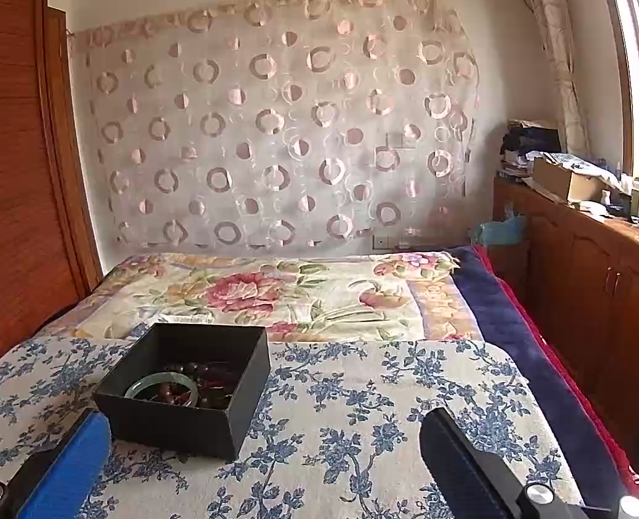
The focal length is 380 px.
What distance is there between the surface at [581, 306] and the surface at [457, 398]?
The distance separating the surface at [581, 306] and the surface at [457, 398] is roughly 135 centimeters.
Camera distance of the surface at [457, 398]?
The distance from the camera to the surface at [457, 398] is 34 centimeters.
Need to know the nearer one: the surface at [124, 153] or the surface at [8, 373].
Between the surface at [124, 153] and the surface at [8, 373], the lens is nearest to the surface at [8, 373].
For this image, is the surface at [581, 306] less than 300 centimeters away from the camera?
Yes
quick check: the surface at [100, 132] or the surface at [446, 441] closer to cam?
Between the surface at [100, 132] and the surface at [446, 441], the one more in the foreground is the surface at [446, 441].
How much distance separates the camera from the surface at [448, 34]?
From the lens, the surface at [448, 34] is about 182 centimeters away.
